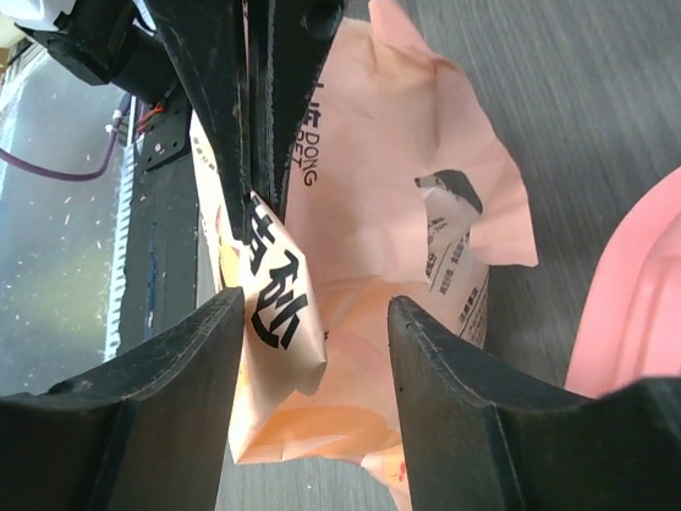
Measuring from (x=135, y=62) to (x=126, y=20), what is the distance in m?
0.04

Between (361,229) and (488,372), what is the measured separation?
8.9 cm

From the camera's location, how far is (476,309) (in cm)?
21.5

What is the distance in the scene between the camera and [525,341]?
249 millimetres

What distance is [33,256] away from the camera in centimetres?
59.8

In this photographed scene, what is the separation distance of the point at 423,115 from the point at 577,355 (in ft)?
0.33

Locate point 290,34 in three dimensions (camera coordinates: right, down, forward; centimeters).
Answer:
(-1.1, -4.8, 10.3)

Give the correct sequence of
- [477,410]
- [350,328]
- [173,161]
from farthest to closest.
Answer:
1. [173,161]
2. [350,328]
3. [477,410]

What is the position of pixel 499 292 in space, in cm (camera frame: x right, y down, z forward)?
(8.6, 2.0, 26.3)

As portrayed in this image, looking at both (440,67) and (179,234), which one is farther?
(179,234)

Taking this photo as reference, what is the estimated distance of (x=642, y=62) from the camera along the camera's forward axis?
0.25 meters

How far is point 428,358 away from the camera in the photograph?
0.09 m

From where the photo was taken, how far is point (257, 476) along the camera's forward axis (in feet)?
1.05

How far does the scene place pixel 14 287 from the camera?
605mm

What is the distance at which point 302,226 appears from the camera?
0.16 meters

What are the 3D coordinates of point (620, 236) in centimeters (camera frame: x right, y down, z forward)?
(9.1, -0.6, 15.8)

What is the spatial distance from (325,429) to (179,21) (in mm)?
144

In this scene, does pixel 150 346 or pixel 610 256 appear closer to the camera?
pixel 150 346

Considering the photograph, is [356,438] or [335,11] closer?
[335,11]

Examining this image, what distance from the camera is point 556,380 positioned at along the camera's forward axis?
23.7cm

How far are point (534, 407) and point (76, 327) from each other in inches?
20.79

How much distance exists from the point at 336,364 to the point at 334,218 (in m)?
0.06

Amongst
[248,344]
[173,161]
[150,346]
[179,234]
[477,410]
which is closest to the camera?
[477,410]
